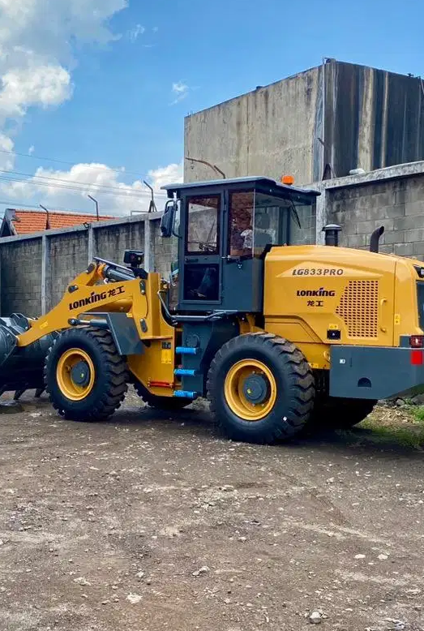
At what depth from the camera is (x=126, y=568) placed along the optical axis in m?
4.30

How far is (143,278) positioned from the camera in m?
8.96

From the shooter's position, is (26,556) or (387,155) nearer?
(26,556)

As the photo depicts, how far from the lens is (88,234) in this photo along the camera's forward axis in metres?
16.0

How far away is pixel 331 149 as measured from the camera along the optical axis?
73.7 ft

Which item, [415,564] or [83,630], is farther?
[415,564]

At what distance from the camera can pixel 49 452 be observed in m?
7.22

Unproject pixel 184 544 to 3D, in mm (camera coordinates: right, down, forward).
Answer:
(-168, 1379, 4687)

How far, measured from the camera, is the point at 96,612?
373cm

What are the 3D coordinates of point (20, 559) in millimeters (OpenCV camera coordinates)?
(-1086, 1379, 4386)

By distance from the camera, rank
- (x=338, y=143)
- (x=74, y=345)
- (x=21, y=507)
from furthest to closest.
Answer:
(x=338, y=143)
(x=74, y=345)
(x=21, y=507)

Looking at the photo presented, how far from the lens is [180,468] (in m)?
6.60

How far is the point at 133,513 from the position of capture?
5.29m

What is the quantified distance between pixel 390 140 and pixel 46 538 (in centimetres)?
2143

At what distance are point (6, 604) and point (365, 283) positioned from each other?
460cm

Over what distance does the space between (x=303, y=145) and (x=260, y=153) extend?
6.57 ft

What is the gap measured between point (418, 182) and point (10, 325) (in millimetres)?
5702

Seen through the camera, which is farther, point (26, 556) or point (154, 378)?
point (154, 378)

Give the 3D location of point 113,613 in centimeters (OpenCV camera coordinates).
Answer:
(-47, 142, 372)

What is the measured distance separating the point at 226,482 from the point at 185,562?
1.79 meters

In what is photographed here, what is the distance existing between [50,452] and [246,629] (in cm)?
398

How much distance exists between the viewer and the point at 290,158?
23.5 m

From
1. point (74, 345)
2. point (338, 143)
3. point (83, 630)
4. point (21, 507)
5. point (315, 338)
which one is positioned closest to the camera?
point (83, 630)
